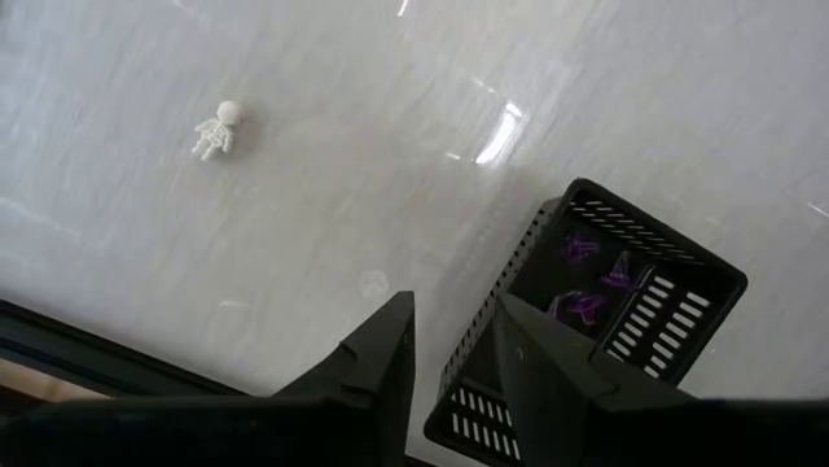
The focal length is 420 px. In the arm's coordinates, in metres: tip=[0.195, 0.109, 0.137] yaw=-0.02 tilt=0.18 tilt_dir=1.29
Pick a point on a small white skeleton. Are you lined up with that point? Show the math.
Small white skeleton: at (216, 131)
Spot straight below the gripper: (425, 227)
Offset right in the image ≈ -0.113 m
Offset up in the image ≈ 0.055 m
Image right, in the arm's axes = (cos(yaw), sin(yaw)) = (cos(-0.02), sin(-0.02)) = (1.000, -0.020)
Image up, in the arm's axes = (-sin(yaw), cos(yaw)) = (0.020, 1.000)
Move = offset right × image right + offset up × image up = -0.113 × (1.000, -0.020) + 0.055 × (0.020, 1.000) = (-0.112, 0.057) m
Target = tip + move = (0.195, 0.109) + (-0.112, 0.057) = (0.083, 0.166) m
Distance to move = √((-0.112)² + 0.057²) = 0.126 m
Lined up (within 0.02 m)? 0.126 ≥ 0.02, so no
